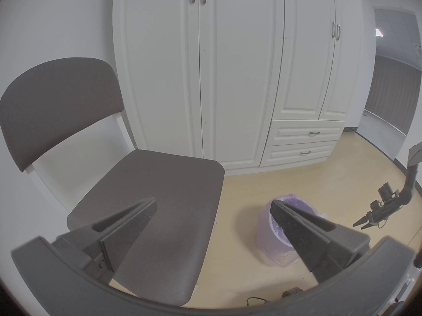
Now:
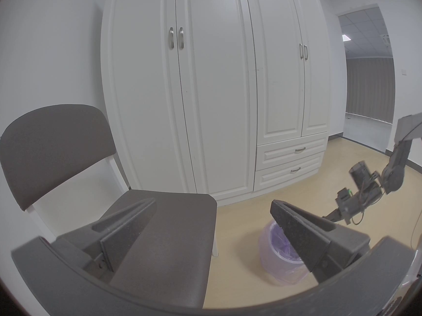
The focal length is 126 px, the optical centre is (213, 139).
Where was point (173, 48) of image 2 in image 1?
[194, 3]
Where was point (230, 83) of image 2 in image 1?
[254, 48]
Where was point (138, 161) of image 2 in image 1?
[146, 121]
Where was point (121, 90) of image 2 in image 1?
[133, 45]
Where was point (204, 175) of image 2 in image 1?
[212, 142]
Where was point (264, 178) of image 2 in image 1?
[272, 154]
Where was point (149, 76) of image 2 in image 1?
[164, 31]
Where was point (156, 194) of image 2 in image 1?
[162, 156]
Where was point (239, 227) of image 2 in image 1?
[240, 199]
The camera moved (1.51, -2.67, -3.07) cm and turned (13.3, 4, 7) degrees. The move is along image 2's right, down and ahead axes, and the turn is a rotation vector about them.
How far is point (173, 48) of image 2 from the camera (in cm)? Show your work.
In image 1: (194, 3)
Lens distortion: too large to triangulate
Depth by eye ~ 49.6 cm
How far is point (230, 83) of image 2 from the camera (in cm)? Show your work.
In image 1: (254, 48)
Lens distortion: too large to triangulate
Depth by eye ~ 61.0 cm
